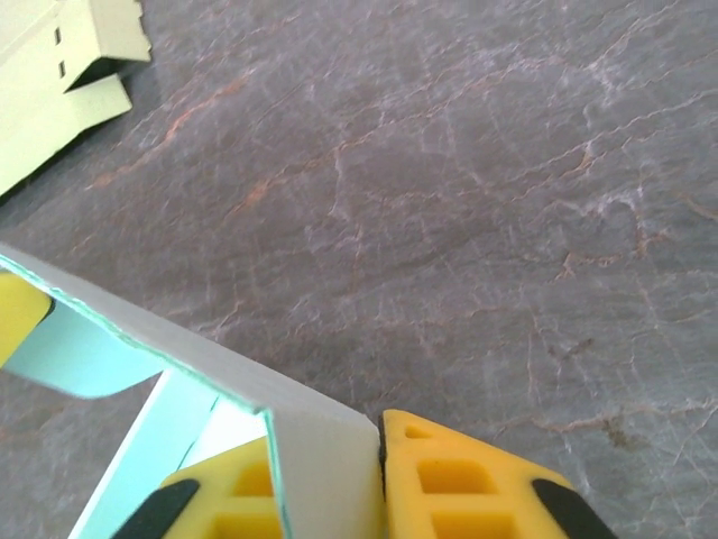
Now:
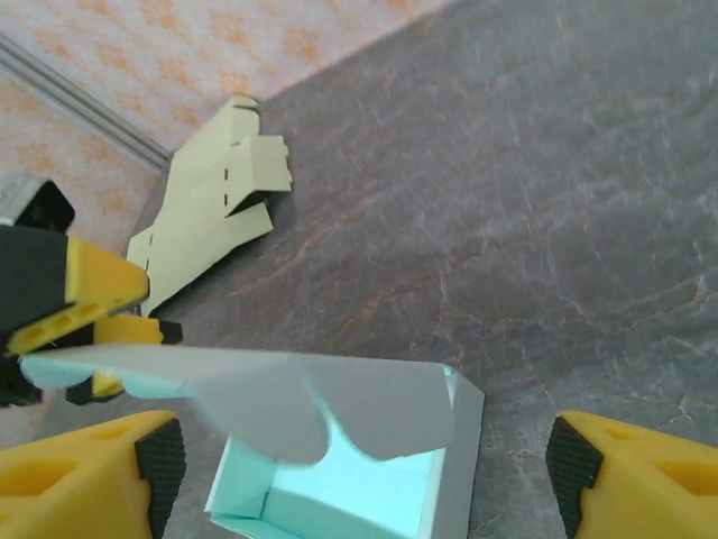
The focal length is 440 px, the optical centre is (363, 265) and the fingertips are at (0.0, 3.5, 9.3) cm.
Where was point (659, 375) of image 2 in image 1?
[548, 238]
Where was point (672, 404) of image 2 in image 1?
[558, 263]
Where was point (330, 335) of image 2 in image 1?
[213, 225]
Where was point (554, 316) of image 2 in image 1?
[453, 188]
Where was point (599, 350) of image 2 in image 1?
[496, 219]
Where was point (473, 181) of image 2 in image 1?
[368, 48]
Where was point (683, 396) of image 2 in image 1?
[568, 254]
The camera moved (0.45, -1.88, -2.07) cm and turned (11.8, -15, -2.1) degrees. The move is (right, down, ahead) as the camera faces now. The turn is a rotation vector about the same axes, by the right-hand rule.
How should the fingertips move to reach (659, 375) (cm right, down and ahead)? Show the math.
In image 1: (548, 238)
Lens distortion: small
Corrected for the turn = (548, 238) rotated by (-11.8, 15, 2.1) degrees = (707, 343)
Shift in x = 707 - 659 = 48 px
Pixels from centre = 707 - 363 = 344 px
Depth = (focal length * move right - pixels from centre * move ahead) / shift = (440 * 0.45 - 344 * (-2.07)) / 48 = (198 - (-712.08)) / 48 = 910.08 / 48 = 19.0 cm
Right of the camera = (x - centre x) * depth / focal length = (659 - 363) * 19.0 / 440 = 12.8 cm
Down from the camera = (y - centre y) * depth / focal length = (375 - 265) * 19.0 / 440 = 4.8 cm
Offset = (right, down, depth) - fingertips = (12.8, 4.8, 19.0) - (0.0, 3.5, 9.3) = (12.8, 1.3, 9.7) cm
Between the fingers? no
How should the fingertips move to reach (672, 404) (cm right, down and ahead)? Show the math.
In image 1: (558, 263)
Lens distortion: small
Corrected for the turn = (558, 263) rotated by (-11.8, 15, 2.1) degrees = (724, 374)
Shift in x = 724 - 672 = 52 px
Pixels from centre = 724 - 363 = 361 px
Depth = (focal length * move right - pixels from centre * move ahead) / shift = (440 * 0.45 - 361 * (-2.07)) / 52 = (198 - (-747.27)) / 52 = 945.27 / 52 = 18.2 cm
Right of the camera ≈ 13.0 cm
Down from the camera ≈ 5.8 cm
Offset = (right, down, depth) - fingertips = (13.0, 5.8, 18.2) - (0.0, 3.5, 9.3) = (13.0, 2.3, 8.9) cm
Between the fingers? no
